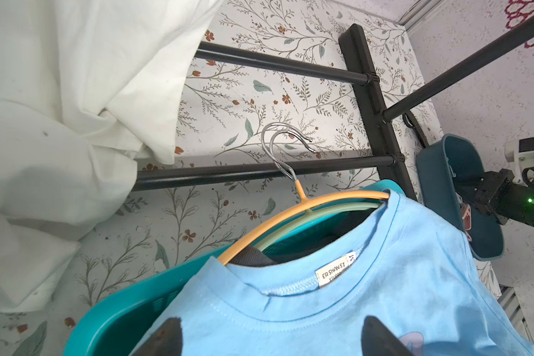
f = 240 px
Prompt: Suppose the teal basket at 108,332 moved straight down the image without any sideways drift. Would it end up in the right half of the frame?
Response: no

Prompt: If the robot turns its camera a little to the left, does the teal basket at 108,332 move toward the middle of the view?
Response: yes

